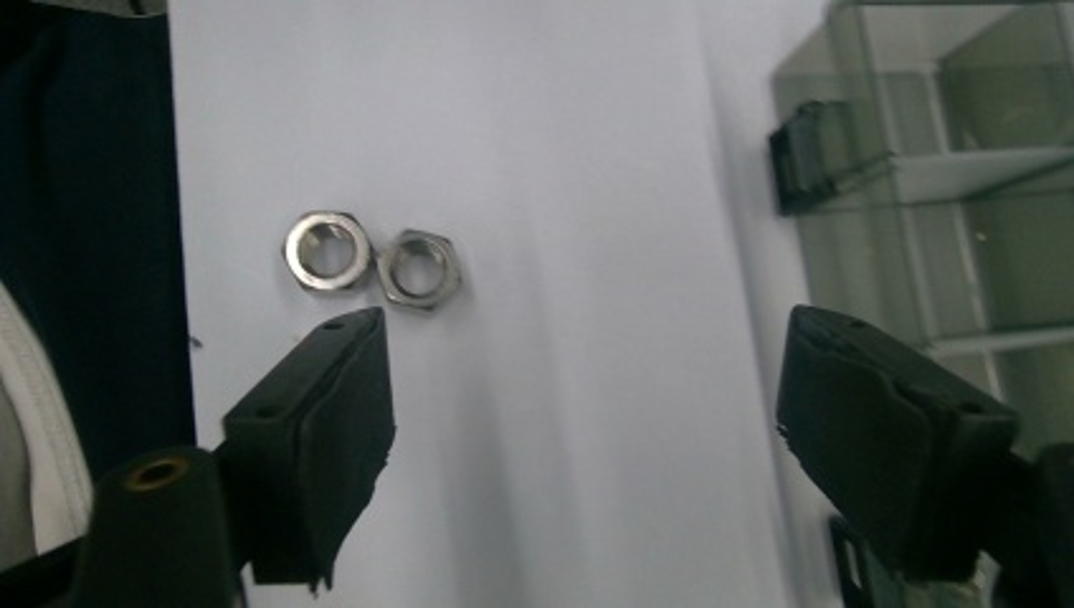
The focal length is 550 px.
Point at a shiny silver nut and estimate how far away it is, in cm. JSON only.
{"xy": [419, 249], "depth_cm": 15.4}
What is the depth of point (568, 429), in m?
0.16
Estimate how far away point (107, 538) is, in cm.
5.2
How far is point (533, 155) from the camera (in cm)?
16.6
